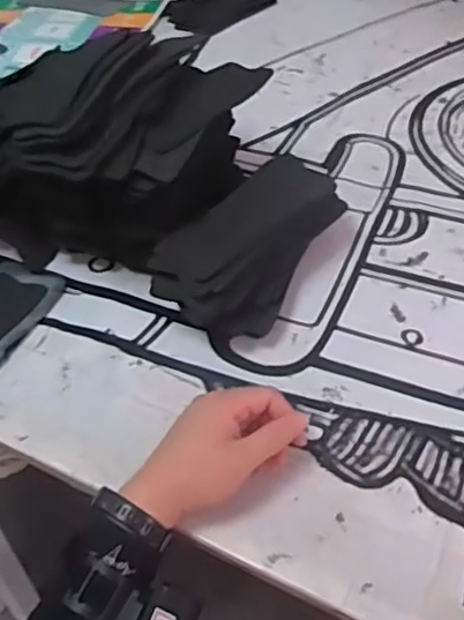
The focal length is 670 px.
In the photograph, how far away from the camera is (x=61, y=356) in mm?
674

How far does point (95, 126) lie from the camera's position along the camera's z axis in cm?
61.2

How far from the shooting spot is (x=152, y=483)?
0.52 m

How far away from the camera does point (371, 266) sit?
0.74 metres

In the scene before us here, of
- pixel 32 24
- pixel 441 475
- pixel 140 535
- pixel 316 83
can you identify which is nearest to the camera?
pixel 140 535

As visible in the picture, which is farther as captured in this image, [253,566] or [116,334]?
[116,334]

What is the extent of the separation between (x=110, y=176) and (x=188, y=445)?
0.839ft

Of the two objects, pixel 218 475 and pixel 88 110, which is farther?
pixel 88 110

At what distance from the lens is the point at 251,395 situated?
1.794 feet

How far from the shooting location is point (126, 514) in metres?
0.51

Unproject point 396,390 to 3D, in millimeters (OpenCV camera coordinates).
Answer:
(152, 74, 627)

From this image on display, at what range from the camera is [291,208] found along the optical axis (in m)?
0.66

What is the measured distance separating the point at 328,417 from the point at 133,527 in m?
0.20

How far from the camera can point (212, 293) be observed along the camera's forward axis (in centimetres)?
60.8

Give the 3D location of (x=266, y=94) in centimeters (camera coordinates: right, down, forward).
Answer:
(5.3, -33.8, 103.2)

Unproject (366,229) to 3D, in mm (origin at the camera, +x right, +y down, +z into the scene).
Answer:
(158, -95, 788)

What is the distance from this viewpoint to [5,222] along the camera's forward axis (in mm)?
732

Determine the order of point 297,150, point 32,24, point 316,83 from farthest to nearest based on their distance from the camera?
point 32,24 > point 316,83 > point 297,150

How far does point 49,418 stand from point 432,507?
34.6cm

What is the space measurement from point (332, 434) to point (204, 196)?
28.6cm

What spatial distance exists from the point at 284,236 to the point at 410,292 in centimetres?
16.1

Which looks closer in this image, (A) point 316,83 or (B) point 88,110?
(B) point 88,110

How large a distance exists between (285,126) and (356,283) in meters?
0.33
